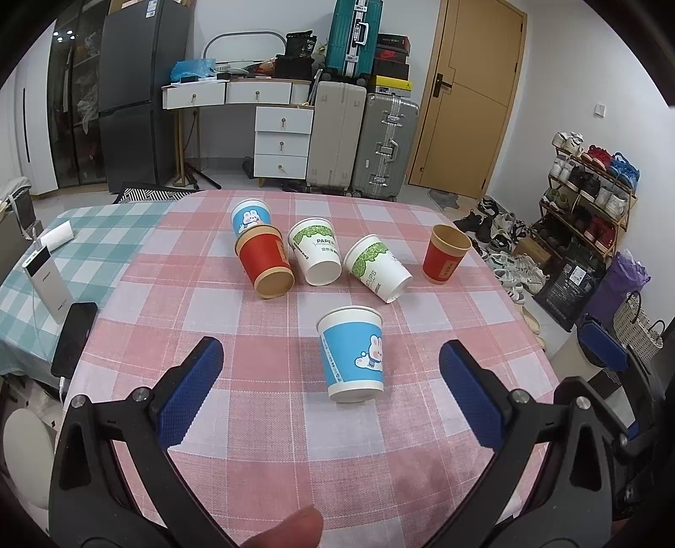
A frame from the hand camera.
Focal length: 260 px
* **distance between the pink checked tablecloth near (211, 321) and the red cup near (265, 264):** 10.4cm
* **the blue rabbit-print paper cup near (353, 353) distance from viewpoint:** 23.9cm
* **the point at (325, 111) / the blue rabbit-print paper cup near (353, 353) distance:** 157.0cm
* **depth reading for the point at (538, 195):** 170.5cm
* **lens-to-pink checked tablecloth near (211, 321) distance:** 31.0cm
